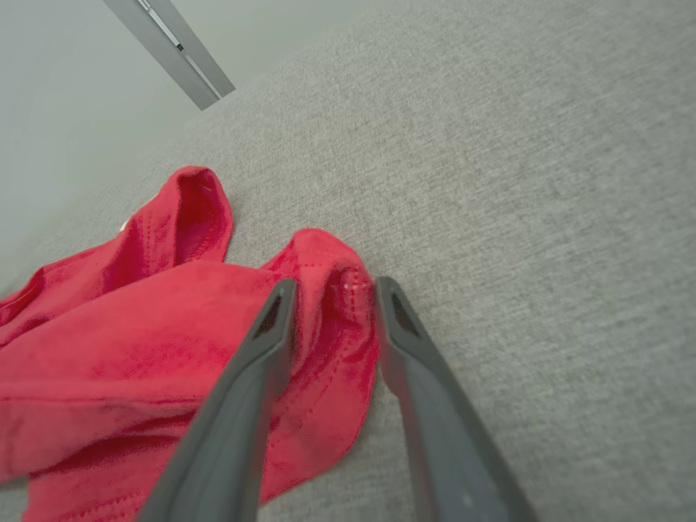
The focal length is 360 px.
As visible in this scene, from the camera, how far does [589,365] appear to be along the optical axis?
0.278ft

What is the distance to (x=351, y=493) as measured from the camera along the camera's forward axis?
91 mm

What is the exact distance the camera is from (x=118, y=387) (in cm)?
10.7

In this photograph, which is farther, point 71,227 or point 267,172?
point 71,227

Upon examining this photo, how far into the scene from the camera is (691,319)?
0.08 meters

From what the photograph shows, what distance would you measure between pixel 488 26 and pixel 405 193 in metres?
0.10

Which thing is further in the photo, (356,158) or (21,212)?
(21,212)

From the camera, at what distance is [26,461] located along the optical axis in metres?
0.12

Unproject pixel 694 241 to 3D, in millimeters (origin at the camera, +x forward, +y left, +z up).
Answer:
(88, -83, 5)

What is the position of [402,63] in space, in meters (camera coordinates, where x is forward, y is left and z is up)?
(0.186, -0.028, 0.102)

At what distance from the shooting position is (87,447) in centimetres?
12.1

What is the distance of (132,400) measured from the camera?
103 millimetres

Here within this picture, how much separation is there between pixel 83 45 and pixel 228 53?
0.23 m

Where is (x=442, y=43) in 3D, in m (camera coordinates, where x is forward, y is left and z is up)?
(0.180, -0.047, 0.108)

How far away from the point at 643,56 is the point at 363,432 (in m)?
0.15

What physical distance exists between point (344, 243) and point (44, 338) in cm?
12.2

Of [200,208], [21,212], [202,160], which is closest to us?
[200,208]

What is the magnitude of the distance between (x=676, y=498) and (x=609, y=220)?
0.210ft

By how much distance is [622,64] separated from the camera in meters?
0.12

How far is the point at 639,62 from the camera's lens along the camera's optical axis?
122 mm

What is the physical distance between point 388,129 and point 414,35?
0.08 m

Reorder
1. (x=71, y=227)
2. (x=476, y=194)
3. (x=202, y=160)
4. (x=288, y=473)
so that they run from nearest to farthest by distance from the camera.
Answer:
(x=288, y=473), (x=476, y=194), (x=202, y=160), (x=71, y=227)

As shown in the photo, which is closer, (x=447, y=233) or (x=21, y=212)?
(x=447, y=233)
